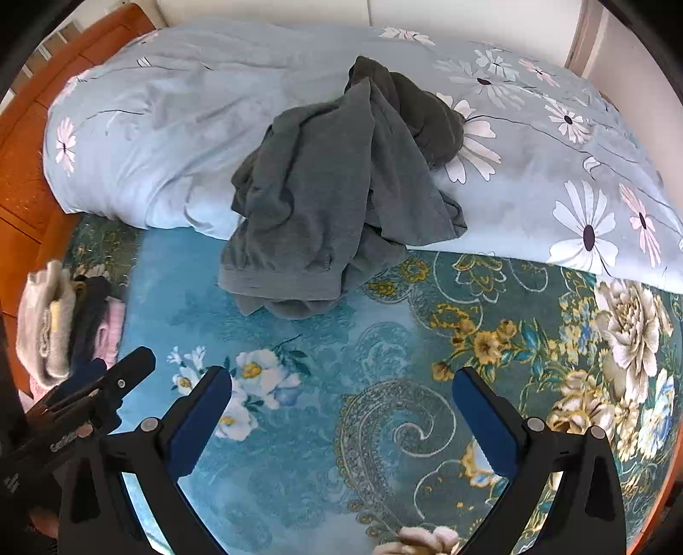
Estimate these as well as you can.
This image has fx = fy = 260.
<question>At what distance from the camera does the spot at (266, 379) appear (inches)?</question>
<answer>approximately 12.0 inches</answer>
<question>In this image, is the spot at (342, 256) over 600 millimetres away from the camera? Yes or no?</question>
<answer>no</answer>
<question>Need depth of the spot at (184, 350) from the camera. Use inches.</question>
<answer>approximately 13.0 inches</answer>
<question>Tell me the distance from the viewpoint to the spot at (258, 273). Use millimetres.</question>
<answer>approximately 281 millimetres</answer>
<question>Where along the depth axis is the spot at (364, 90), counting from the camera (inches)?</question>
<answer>approximately 8.3 inches</answer>
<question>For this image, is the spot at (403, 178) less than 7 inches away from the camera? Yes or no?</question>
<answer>no</answer>
